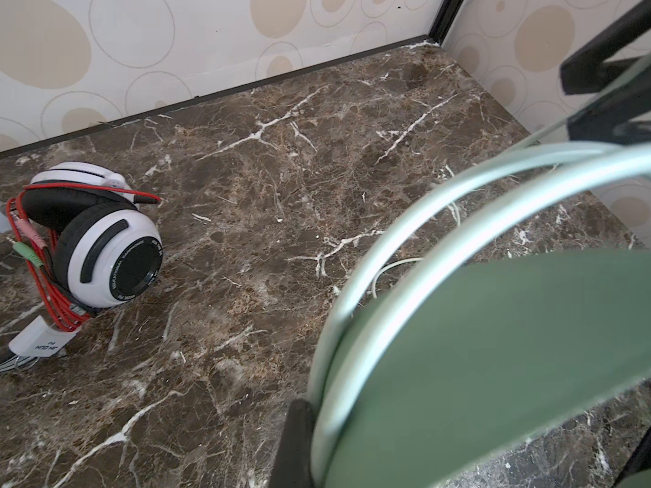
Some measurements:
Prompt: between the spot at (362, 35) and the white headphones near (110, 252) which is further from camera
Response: the spot at (362, 35)

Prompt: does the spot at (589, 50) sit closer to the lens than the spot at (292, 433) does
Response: no

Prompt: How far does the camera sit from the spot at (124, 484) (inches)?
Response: 10.9 inches

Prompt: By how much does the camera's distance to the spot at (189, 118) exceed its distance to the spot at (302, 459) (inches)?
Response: 16.0 inches

